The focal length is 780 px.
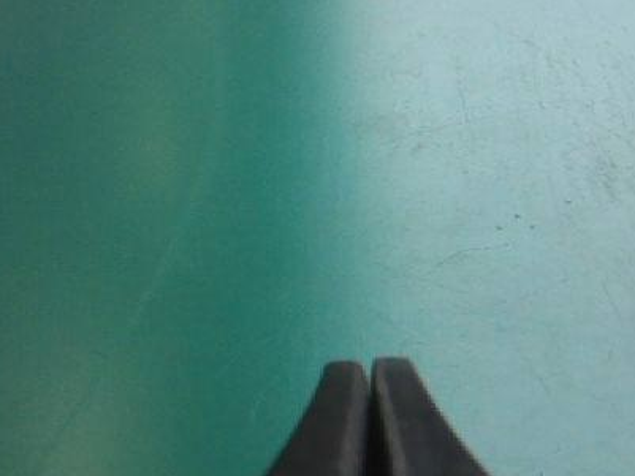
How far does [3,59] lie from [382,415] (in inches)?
19.91

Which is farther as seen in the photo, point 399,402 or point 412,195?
point 412,195

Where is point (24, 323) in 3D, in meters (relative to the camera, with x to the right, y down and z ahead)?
(-0.129, 0.038, 0.358)

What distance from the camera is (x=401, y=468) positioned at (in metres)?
0.09

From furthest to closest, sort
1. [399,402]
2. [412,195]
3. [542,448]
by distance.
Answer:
[412,195], [542,448], [399,402]

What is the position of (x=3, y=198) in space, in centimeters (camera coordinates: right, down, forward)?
(-16.4, -2.1, 42.4)

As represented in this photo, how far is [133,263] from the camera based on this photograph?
38.2cm

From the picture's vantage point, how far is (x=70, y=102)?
490 millimetres

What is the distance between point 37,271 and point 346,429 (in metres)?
0.32

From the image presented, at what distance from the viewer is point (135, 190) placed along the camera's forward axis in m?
0.42

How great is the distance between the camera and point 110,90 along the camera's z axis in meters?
0.50

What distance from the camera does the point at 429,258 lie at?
373 millimetres

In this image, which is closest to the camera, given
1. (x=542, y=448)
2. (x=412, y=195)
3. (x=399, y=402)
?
(x=399, y=402)

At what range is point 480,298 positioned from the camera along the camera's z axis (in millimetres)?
353

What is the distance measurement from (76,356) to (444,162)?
21.2 centimetres

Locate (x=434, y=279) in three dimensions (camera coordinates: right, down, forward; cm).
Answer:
(5.5, 1.9, 36.3)

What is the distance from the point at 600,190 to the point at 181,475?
9.91 inches

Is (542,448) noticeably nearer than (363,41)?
Yes

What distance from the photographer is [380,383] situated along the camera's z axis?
107 mm

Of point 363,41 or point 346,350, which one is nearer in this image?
point 346,350

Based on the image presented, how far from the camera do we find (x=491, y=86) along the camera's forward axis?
1.577ft

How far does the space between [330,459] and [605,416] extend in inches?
9.75

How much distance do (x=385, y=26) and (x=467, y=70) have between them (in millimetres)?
80
